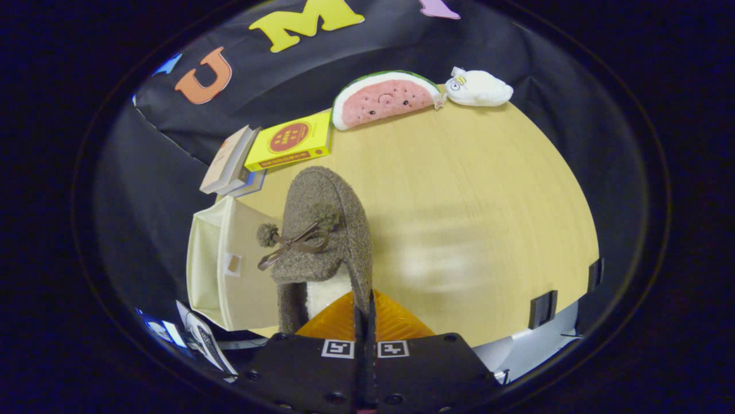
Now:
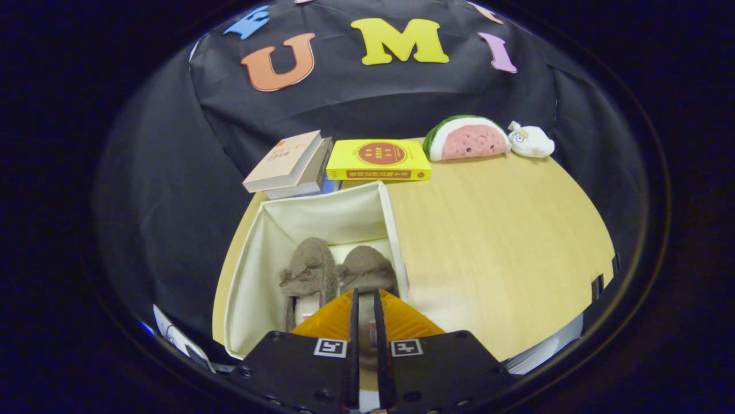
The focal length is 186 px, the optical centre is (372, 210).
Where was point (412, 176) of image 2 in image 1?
[311, 154]
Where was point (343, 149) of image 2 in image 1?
[261, 140]
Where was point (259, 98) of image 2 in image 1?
[201, 110]
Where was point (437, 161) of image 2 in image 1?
[344, 130]
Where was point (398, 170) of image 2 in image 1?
[296, 153]
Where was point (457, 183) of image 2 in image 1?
[355, 154]
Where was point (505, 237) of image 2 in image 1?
[383, 218]
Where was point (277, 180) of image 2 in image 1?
[214, 184]
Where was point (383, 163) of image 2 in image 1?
[285, 148]
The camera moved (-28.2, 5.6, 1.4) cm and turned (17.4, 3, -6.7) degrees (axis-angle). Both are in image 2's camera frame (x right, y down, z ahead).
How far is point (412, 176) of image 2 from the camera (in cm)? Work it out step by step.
In image 1: (311, 154)
Lens distortion: too large to triangulate
Depth ≈ 46.8 cm
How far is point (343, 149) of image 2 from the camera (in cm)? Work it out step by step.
In image 1: (261, 140)
Lens distortion: too large to triangulate
Depth ≈ 51.5 cm
